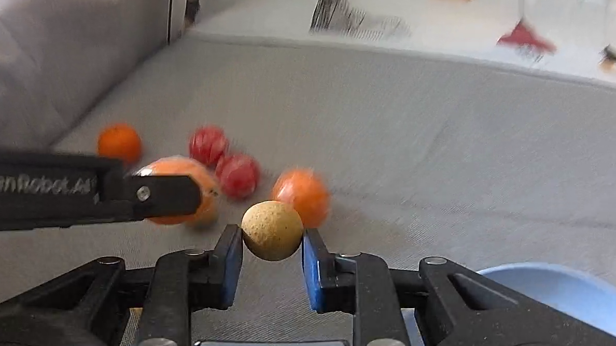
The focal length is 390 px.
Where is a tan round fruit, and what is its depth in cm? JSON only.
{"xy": [271, 226], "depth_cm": 13.9}
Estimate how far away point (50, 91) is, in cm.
30.1
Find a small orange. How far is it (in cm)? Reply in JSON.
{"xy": [301, 189], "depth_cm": 23.8}
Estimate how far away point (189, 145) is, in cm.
32.8
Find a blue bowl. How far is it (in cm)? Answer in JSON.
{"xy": [577, 294], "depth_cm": 16.1}
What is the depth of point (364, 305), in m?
0.075
